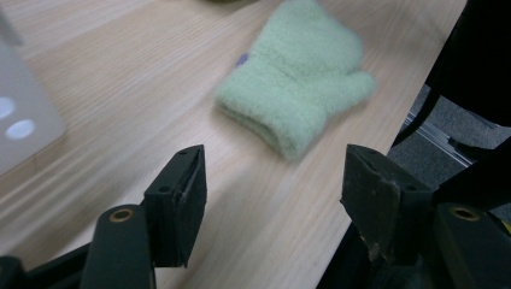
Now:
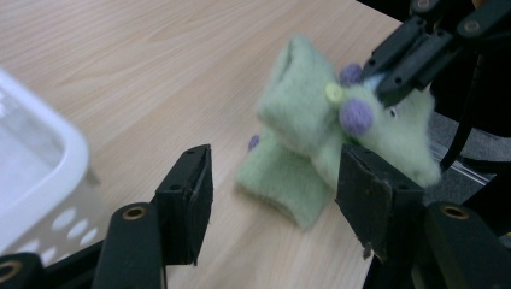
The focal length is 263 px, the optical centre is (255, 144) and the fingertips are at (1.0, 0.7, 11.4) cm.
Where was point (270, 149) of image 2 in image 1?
[260, 67]
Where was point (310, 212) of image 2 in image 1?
[298, 139]
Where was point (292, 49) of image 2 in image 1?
out of view
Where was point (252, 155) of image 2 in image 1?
[238, 72]
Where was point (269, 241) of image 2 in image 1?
[246, 171]
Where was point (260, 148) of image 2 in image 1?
[249, 65]
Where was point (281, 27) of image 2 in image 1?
out of view
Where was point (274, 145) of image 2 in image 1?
[265, 63]
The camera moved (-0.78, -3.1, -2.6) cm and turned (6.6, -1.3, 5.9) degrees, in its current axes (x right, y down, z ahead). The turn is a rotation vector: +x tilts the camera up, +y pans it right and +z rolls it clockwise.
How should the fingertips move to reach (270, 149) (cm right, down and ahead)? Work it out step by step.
Same point in image 1: (260, 67)
Lens distortion: small
Without the rotation = (260, 67) rotated by (-6.6, 1.3, -5.9) degrees = (260, 98)
Disparity in y = 98 − 149 = -51 px
Pixels from centre = 98 − 144 = -46 px
Depth = (focal length × move down − pixels from centre × move ahead) / disparity = (263 × (-3.1) − (-46) × (-2.6)) / (-51) = (-815.3 − 119.6) / (-51) = -934.9 / (-51) = 18.3 cm
Right of the camera = (x − centre x) × depth / focal length = (270 − 255) × 18.3 / 263 = 1.0 cm
Down from the camera = (y − centre y) × depth / focal length = (149 − 144) × 18.3 / 263 = 0.3 cm
Offset = (right, down, depth) − fingertips = (1.0, 0.3, 18.3) − (1.0, 0.7, 11.4) = (0.0, -0.4, 6.9) cm
Between the fingers? no
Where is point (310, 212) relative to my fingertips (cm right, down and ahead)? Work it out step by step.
Same point in image 1: (298, 139)
Lens distortion: small
Without the rotation = (298, 139) rotated by (-6.6, 1.3, -5.9) degrees = (305, 165)
Disparity in y = 165 − 212 = -47 px
Pixels from centre = 165 − 144 = 21 px
Depth = (focal length × move down − pixels from centre × move ahead) / disparity = (263 × (-3.1) − 21 × (-2.6)) / (-47) = (-815.3 − (-54.6)) / (-47) = -760.7 / (-47) = 16.2 cm
Right of the camera = (x − centre x) × depth / focal length = (310 − 255) × 16.2 / 263 = 3.4 cm
Down from the camera = (y − centre y) × depth / focal length = (212 − 144) × 16.2 / 263 = 4.2 cm
Offset = (right, down, depth) − fingertips = (3.4, 4.2, 16.2) − (1.0, 0.7, 11.4) = (2.4, 3.5, 4.8) cm
Between the fingers? no
